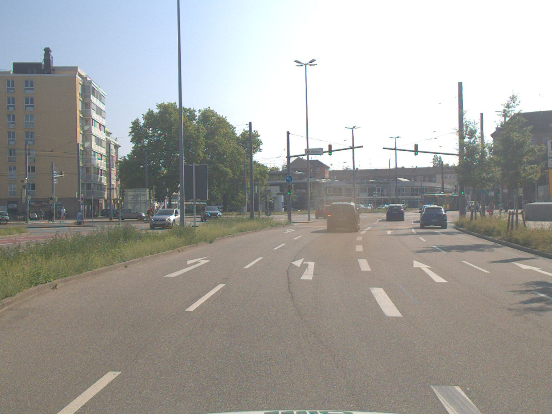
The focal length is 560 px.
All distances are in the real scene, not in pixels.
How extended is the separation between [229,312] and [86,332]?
2.09 meters

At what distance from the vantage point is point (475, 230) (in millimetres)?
31295

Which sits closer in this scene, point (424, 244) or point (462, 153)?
point (424, 244)

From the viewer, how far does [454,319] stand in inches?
303

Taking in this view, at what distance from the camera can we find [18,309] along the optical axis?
8.17 meters

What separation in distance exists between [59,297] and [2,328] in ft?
7.25

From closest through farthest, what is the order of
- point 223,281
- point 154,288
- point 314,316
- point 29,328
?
point 29,328
point 314,316
point 154,288
point 223,281

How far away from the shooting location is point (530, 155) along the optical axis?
24076 millimetres

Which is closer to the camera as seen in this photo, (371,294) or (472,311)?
(472,311)

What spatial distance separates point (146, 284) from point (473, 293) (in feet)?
20.0

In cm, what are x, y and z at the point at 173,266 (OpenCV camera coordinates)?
(-262, 145, 1422)

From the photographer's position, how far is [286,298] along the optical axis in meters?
9.19

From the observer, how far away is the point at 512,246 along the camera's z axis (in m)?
21.9

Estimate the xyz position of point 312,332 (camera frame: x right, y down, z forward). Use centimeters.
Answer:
(44, 145, 674)

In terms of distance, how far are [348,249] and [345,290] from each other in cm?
962

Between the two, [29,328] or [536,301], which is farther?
[536,301]

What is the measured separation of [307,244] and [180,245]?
18.2 feet

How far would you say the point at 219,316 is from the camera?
773 cm

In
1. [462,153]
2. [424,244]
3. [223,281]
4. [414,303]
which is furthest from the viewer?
[462,153]

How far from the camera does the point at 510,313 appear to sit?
8282mm

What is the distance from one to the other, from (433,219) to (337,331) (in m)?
33.8

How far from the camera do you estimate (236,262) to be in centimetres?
1535

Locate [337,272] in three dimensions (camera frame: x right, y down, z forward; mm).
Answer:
(1456, 1479, 13125)
